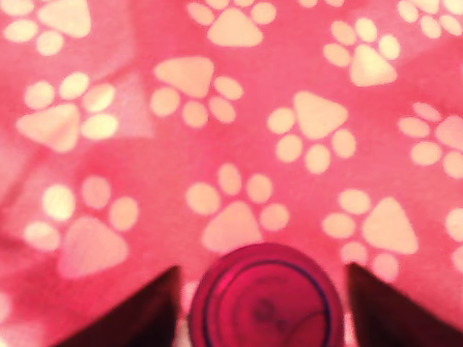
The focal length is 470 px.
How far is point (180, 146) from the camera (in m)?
0.158
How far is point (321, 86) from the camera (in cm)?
17.9
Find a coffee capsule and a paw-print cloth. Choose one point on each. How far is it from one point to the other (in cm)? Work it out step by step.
Coffee capsule: at (266, 323), depth ≈ 10.6 cm
Paw-print cloth: at (252, 78), depth ≈ 17.5 cm
Difference across the image ≈ 7.0 cm
Depth difference = 17.5 − 10.6 = 6.9 cm
Distance = √(difference across the image² + depth difference²) = √(7.0² + 6.9²) = 9.8 cm
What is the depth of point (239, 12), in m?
0.186
